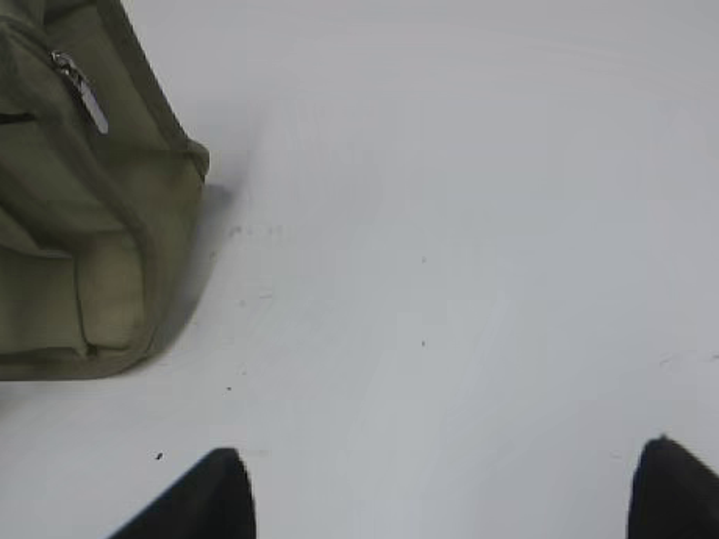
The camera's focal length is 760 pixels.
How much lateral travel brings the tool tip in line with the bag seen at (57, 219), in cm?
18.0 cm to the left

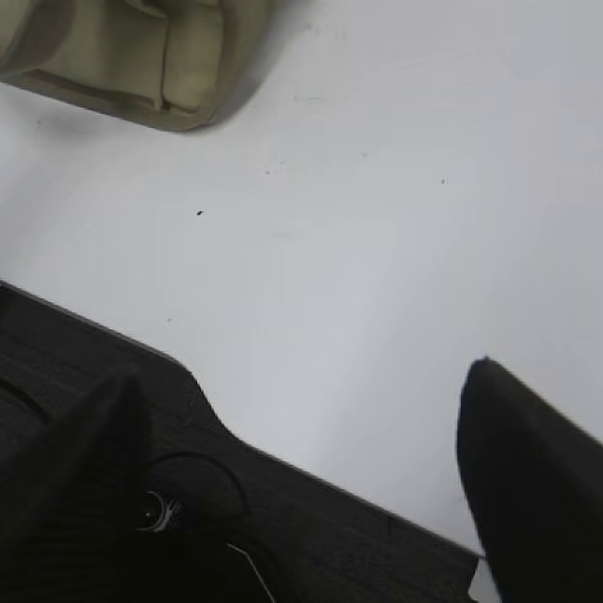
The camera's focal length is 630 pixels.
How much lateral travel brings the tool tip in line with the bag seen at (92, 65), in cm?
11.6 cm to the left

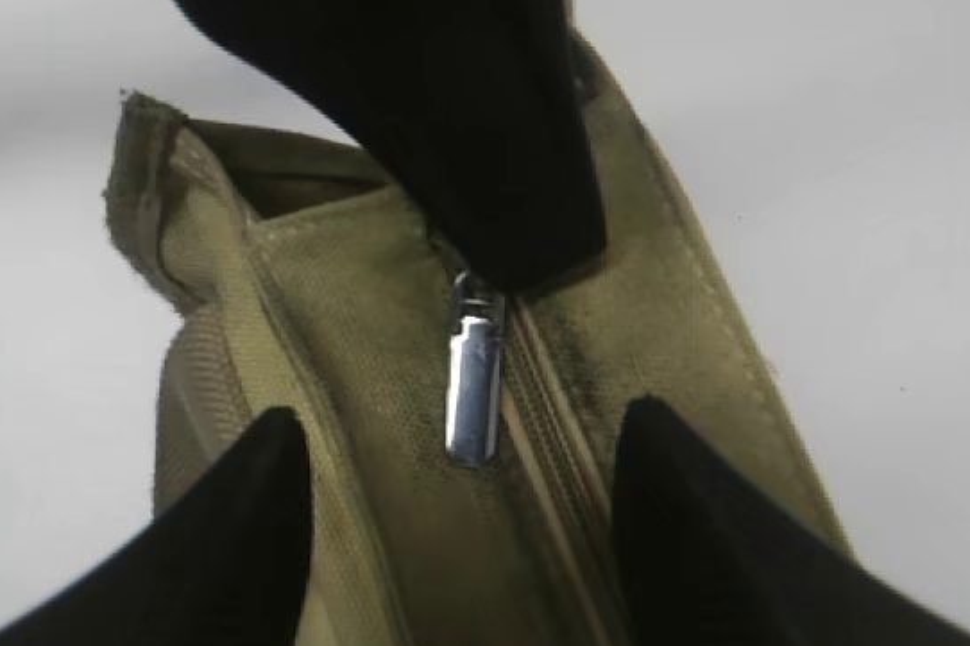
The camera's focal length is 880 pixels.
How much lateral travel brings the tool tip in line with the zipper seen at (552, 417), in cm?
1.4 cm to the right

